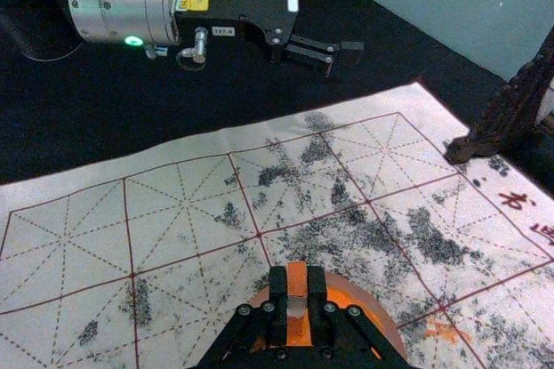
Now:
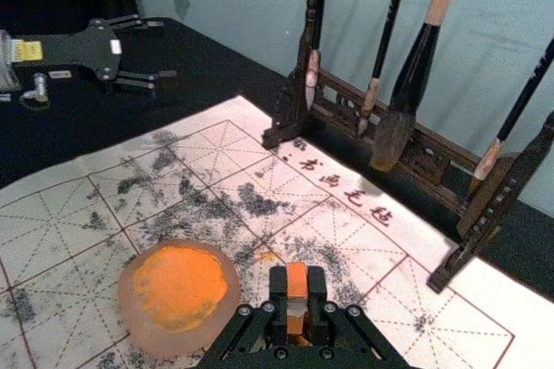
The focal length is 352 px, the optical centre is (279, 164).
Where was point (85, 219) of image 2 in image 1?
[219, 209]
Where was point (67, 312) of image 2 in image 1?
[183, 330]
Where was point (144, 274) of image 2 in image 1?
hidden
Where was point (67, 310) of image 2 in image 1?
[184, 327]
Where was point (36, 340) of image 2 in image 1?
[146, 357]
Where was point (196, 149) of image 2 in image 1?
[357, 145]
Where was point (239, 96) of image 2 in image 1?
[416, 83]
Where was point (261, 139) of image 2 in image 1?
[444, 148]
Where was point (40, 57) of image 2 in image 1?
[205, 7]
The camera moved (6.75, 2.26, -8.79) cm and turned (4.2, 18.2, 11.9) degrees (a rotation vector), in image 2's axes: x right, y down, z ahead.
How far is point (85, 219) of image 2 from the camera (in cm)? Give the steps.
In image 1: (219, 209)
Lens distortion: small
Corrected for the turn = (219, 209) rotated by (-4.2, -18.2, -11.9) degrees = (107, 268)
Shift in y = 268 - 219 = 49 px
Pixels from centre = 268 - 164 = 104 px
Depth = (focal length × move down - pixels from centre × move ahead) / shift = (352 × 2.26 - 104 × (-8.79)) / 49 = (795.52 - (-914.16)) / 49 = 1709.68 / 49 = 34.9 cm
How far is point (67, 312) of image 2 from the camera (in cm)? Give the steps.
In image 1: (183, 330)
Lens distortion: small
Corrected for the turn = (183, 330) rotated by (-4.2, -18.2, -11.9) degrees = (89, 422)
Shift in y = 422 - 312 = 110 px
Pixels from centre = 422 - 164 = 258 px
Depth = (focal length × move down - pixels from centre × move ahead) / shift = (352 × 2.26 - 258 × (-8.79)) / 110 = (795.52 - (-2267.82)) / 110 = 3063.34 / 110 = 27.8 cm
